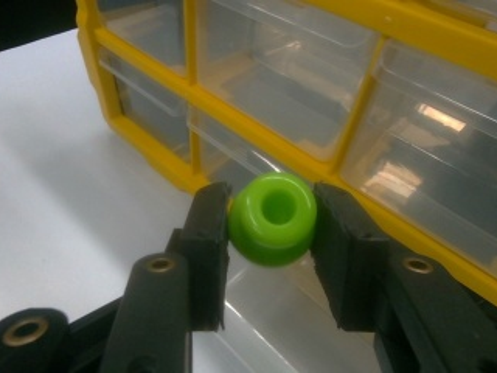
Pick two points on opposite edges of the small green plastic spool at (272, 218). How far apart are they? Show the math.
Real size ≈ 2.5 cm
Opposite edges: (272, 173), (272, 264)
Size in pixels = 264 − 173 = 91 px
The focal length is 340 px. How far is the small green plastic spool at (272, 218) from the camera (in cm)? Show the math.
Depth = focal length × real size / size in pixels = 340 × 2.5 / 91 = 9.3 cm
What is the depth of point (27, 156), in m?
0.348
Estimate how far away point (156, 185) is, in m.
0.336
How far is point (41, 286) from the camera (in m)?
0.262
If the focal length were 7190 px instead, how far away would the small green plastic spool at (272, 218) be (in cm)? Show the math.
Depth = focal length × real size / size in pixels = 7190 × 2.5 / 91 = 197.5 cm
